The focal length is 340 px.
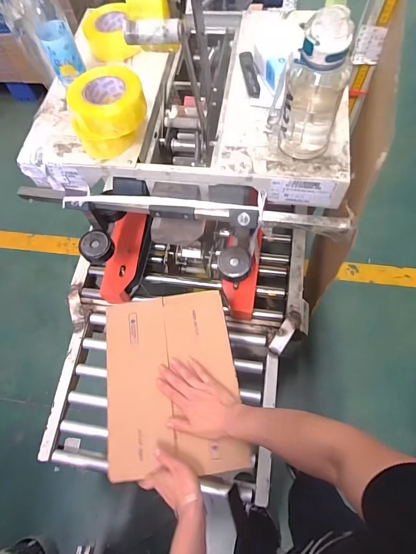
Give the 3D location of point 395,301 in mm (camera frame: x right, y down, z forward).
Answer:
(799, 106, 1440)

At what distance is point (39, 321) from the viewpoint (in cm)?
153.7

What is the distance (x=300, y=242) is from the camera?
103.6cm

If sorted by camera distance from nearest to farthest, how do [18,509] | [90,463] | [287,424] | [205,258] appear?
1. [287,424]
2. [90,463]
3. [205,258]
4. [18,509]

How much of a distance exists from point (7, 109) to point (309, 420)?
2.63m

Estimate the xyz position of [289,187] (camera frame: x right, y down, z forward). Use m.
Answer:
(0.160, -0.176, 0.661)

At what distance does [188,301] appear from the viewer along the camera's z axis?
0.69 m

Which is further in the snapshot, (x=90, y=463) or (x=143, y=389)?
(x=90, y=463)

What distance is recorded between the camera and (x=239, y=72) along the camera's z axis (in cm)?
76.1

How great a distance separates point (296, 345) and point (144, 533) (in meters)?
0.89

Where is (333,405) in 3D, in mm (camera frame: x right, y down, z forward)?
(492, 503, 1319)

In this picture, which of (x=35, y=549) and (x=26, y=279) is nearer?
(x=35, y=549)

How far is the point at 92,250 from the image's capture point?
772 mm

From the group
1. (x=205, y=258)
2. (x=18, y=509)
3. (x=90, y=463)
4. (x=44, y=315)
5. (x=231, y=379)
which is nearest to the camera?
(x=231, y=379)

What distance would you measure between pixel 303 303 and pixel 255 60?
0.62 m

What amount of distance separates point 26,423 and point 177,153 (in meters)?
1.24

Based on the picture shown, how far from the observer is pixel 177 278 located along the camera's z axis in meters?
1.02

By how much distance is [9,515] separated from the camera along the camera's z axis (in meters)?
1.21

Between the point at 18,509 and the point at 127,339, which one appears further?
the point at 18,509

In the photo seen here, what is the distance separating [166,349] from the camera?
2.179 feet

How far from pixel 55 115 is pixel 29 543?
98.1 centimetres

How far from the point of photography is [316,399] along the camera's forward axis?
132.2 centimetres

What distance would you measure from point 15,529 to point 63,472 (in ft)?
0.73
